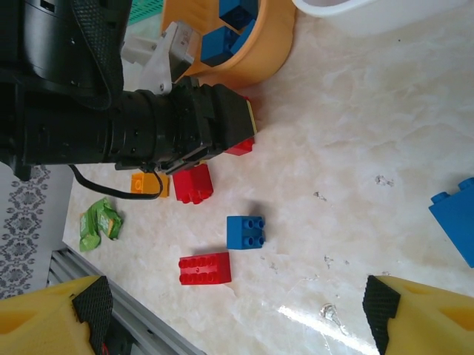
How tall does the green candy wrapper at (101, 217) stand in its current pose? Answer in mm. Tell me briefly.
It's 21mm tall.
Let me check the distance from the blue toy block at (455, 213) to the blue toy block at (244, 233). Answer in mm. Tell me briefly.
Roughly 162mm in a straight line.
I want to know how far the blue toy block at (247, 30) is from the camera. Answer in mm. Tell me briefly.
About 290mm.
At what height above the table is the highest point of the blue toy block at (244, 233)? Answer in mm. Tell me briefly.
Its top is 31mm up.
